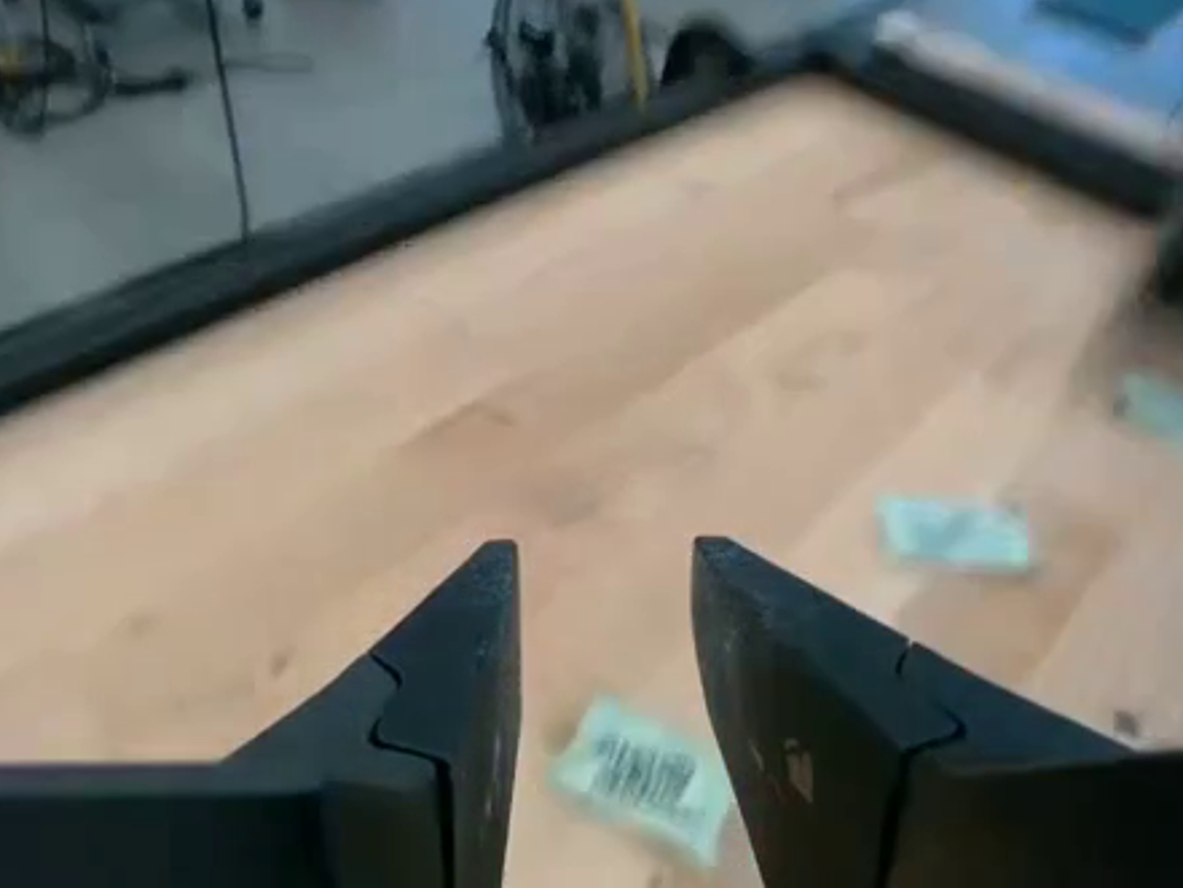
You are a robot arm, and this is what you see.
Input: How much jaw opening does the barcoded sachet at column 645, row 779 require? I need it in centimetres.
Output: Roughly 3.4 cm
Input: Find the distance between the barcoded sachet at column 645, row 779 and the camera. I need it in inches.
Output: Roughly 10.9 in
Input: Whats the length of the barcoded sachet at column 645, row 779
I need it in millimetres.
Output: Roughly 54 mm
